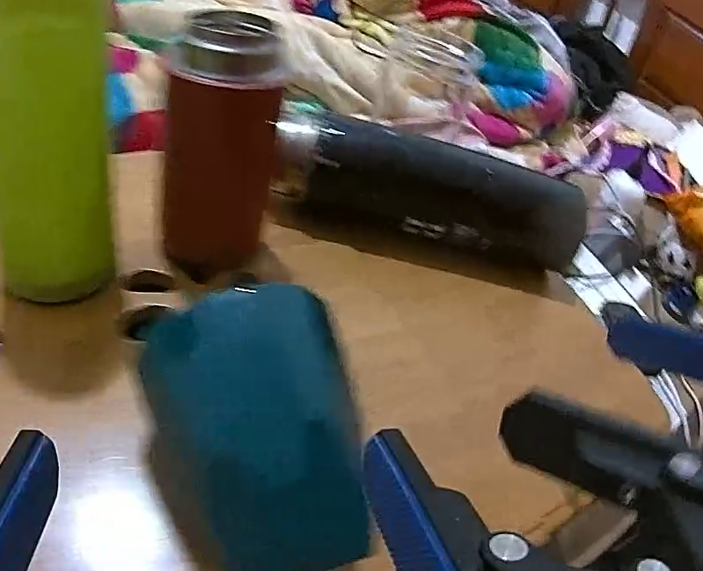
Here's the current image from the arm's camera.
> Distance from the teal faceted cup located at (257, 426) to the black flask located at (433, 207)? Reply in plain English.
Going straight from the black flask located at (433, 207) to the teal faceted cup located at (257, 426) covers 207 millimeters.
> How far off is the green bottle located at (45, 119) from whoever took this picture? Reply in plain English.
Relative to the camera, the green bottle located at (45, 119) sits at a depth of 172 millimeters.
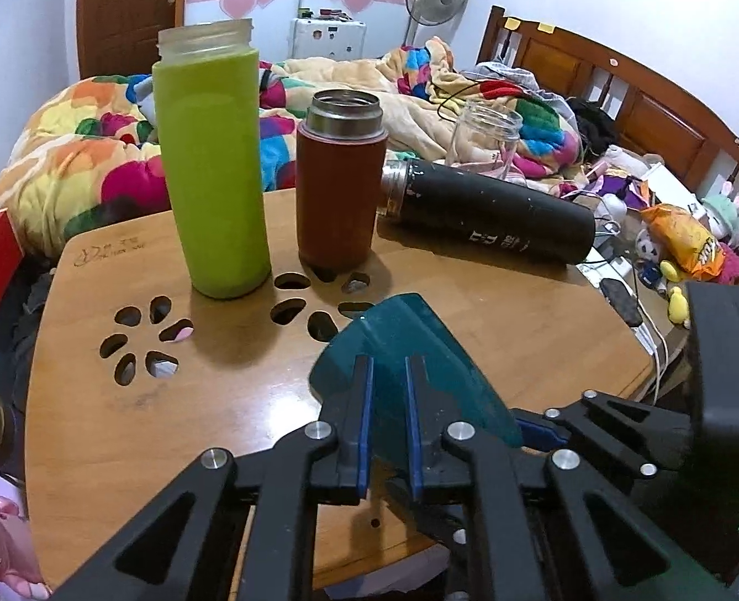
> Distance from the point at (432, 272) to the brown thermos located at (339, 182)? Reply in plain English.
Going straight from the brown thermos located at (339, 182) to the point at (432, 272) covers 111 millimeters.
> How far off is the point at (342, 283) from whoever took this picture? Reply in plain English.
Relative to the camera, the point at (342, 283) sits at a depth of 251 millimeters.
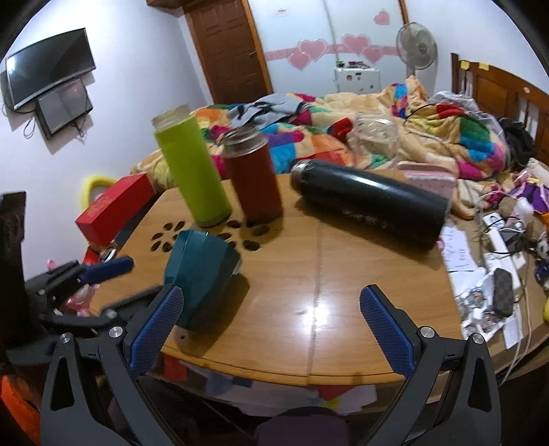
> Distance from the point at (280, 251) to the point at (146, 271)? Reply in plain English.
Going straight from the point at (146, 271) to the point at (280, 251) covers 200 millimeters.
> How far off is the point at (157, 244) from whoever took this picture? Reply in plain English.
Relative to the camera, the point at (157, 244) sits at a depth of 319 millimeters.
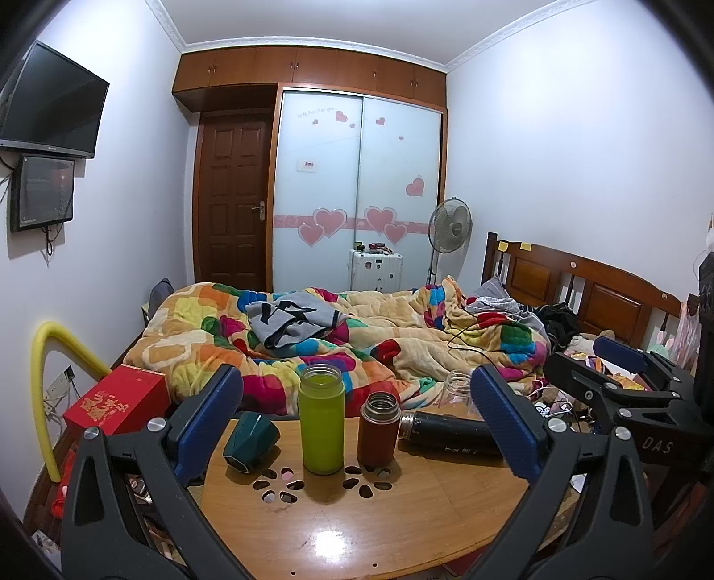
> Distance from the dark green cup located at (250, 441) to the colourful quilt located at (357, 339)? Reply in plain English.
Going straight from the colourful quilt located at (357, 339) to the dark green cup located at (250, 441) covers 616 millimeters.
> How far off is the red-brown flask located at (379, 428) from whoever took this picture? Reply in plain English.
Relative to the camera, the red-brown flask located at (379, 428) sits at a depth of 341 millimeters.
